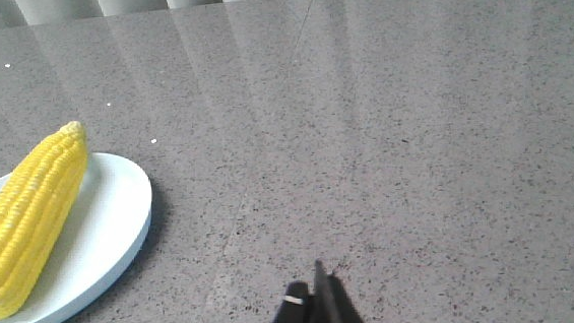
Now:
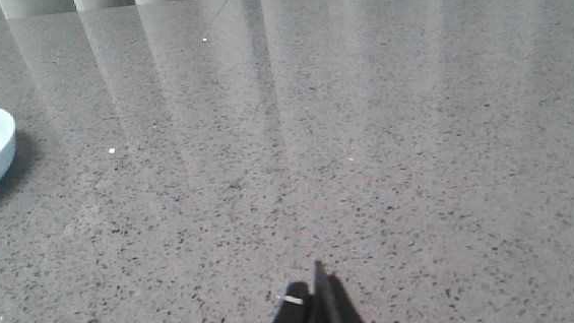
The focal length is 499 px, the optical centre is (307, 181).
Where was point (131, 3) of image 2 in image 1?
[219, 1]
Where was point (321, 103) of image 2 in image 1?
[414, 163]
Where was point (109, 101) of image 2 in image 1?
[218, 143]
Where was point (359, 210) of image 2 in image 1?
[455, 309]
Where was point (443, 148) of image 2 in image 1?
[533, 239]
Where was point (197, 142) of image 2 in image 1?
[304, 206]
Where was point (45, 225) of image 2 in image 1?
[190, 295]
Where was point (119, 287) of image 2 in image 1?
out of view
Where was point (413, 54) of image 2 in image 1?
[504, 100]
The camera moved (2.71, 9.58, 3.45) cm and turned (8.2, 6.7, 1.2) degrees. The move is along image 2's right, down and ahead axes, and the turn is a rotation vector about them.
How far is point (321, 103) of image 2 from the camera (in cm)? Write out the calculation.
Same point in image 1: (414, 163)
Lens distortion: small
Corrected for the turn = (414, 163) rotated by (-8.2, -6.7, -1.2) degrees = (355, 233)
Shift in y = 233 − 103 = 130 px
Pixels from centre = 233 − 181 = 52 px
Depth = (focal length × move down − pixels from centre × move ahead) ÷ shift = (499 × 9.58 − 52 × 3.45) ÷ 130 = (4780.42 − 179.4) ÷ 130 = 4601.02 ÷ 130 = 35.4 cm
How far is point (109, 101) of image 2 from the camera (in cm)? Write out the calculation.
Same point in image 1: (218, 143)
Lens distortion: small
Corrected for the turn = (218, 143) rotated by (-8.2, -6.7, -1.2) degrees = (156, 217)
Shift in y = 217 − 101 = 116 px
Pixels from centre = 217 − 181 = 36 px
Depth = (focal length × move down − pixels from centre × move ahead) ÷ shift = (499 × 9.58 − 36 × 3.45) ÷ 116 = (4780.42 − 124.2) ÷ 116 = 4656.22 ÷ 116 = 40.1 cm
